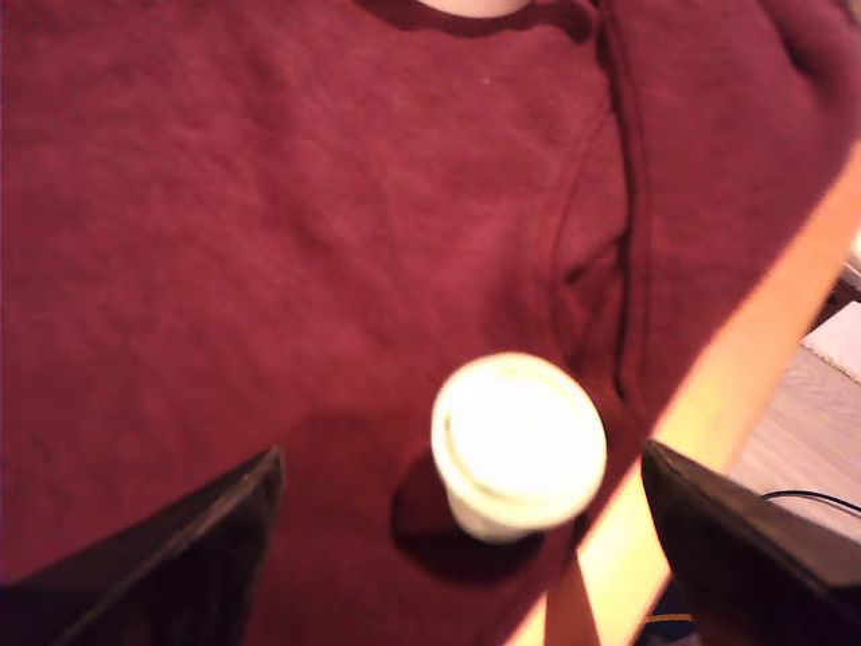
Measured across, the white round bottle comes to 3.7 centimetres.
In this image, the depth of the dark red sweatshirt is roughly 19.1 centimetres.
